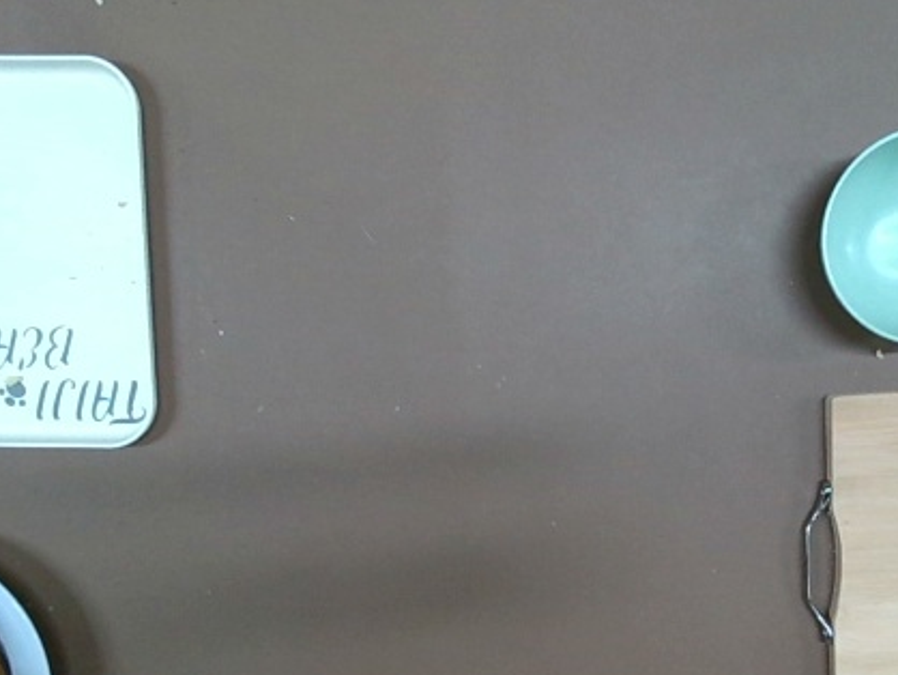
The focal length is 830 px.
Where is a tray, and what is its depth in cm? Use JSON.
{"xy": [16, 329], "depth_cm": 58.5}
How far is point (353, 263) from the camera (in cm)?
57.4
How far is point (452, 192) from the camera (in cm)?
56.7
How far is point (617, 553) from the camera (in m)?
0.595
